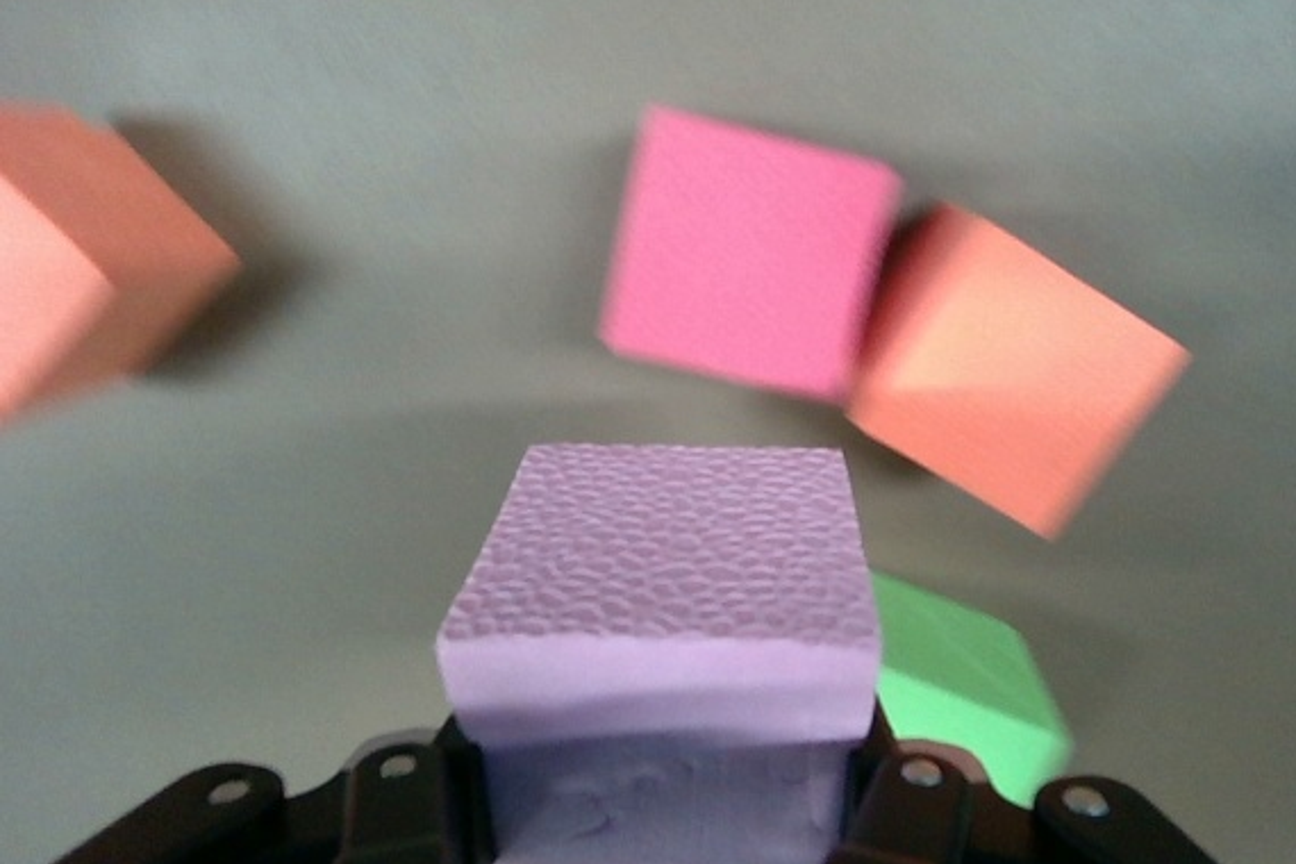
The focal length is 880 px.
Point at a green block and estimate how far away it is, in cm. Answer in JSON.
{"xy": [962, 683], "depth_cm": 25.1}
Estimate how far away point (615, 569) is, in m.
0.129
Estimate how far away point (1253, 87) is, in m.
0.255
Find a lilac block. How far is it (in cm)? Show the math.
Location: (653, 590)
Edges: (457, 598), (869, 594)
Size in pixels = sqrt((869 - 457)^2 + (598 - 594)^2) = 412 px
Actual size ≈ 5.8 cm
Distance = focal length * actual size / size in pixels = 880 * 5.8 / 412 = 12.4 cm
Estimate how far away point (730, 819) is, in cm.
12.9
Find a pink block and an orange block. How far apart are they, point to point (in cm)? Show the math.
Pink block: pixel (756, 233), depth ≈ 21.1 cm
Orange block: pixel (1008, 376), depth ≈ 21.7 cm
Offset in the image plane ≈ 7.1 cm
Depth offset = 21.7 - 21.1 = 0.6 cm
Total distance = sqrt(offset in the image plane^2 + depth offset^2) = sqrt(7.1^2 + 0.6^2) = 7.1 cm
